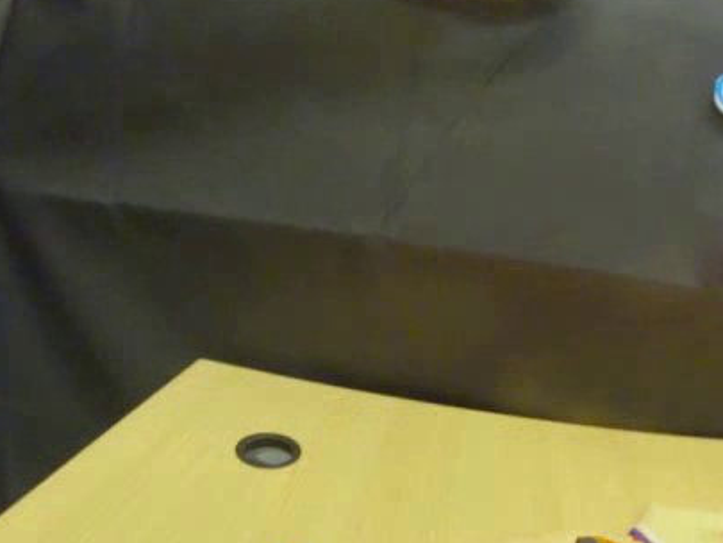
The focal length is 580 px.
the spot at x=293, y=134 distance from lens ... 58 centimetres.
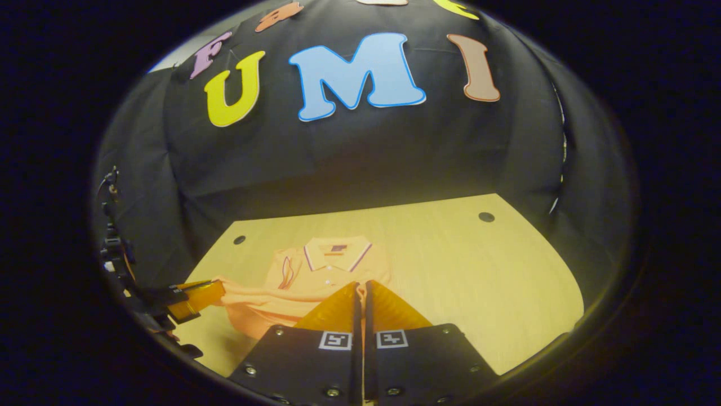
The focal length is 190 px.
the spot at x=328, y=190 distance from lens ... 57 centimetres.
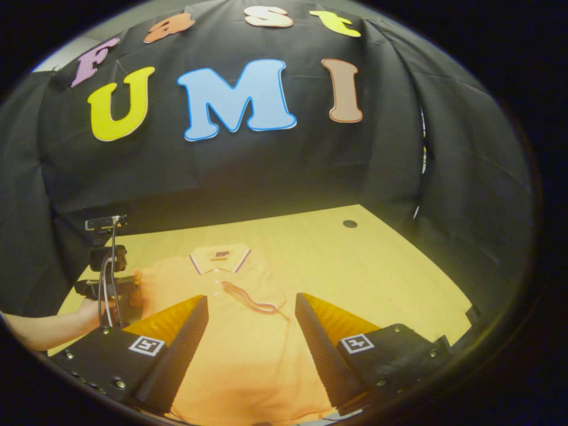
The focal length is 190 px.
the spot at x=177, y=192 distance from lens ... 56 centimetres.
